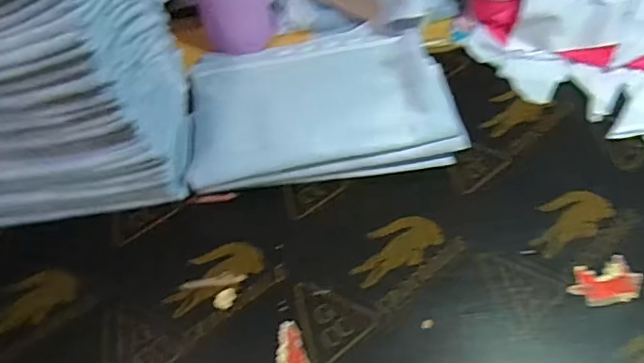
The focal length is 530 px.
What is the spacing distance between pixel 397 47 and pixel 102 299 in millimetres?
448

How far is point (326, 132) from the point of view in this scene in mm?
623

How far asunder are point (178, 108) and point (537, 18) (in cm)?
47.9

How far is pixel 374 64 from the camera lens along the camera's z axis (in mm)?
651

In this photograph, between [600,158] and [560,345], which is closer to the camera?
[560,345]

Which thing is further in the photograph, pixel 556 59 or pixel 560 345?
pixel 556 59

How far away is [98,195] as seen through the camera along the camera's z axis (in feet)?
1.81

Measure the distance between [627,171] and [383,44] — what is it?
33.2cm

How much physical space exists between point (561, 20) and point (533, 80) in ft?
0.28

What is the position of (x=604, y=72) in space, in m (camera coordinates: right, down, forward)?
(0.374, -0.145, 0.705)

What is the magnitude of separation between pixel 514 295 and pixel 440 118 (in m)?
0.21

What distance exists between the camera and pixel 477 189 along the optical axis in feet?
2.02

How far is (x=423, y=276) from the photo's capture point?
0.56 metres

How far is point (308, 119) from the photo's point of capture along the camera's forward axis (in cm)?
62.3

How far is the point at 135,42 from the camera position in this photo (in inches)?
18.97

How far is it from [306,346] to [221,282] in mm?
111

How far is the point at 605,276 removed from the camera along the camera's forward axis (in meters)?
0.56

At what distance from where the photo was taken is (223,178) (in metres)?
0.60

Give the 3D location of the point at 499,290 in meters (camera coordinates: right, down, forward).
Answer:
(0.183, 0.113, 0.550)

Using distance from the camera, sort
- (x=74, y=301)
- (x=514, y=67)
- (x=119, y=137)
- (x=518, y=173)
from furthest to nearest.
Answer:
(x=514, y=67) > (x=518, y=173) > (x=74, y=301) > (x=119, y=137)

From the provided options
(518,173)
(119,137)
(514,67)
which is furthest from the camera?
(514,67)

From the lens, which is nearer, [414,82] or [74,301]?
[74,301]

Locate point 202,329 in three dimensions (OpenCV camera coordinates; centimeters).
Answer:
(-11.9, 14.8, 53.2)
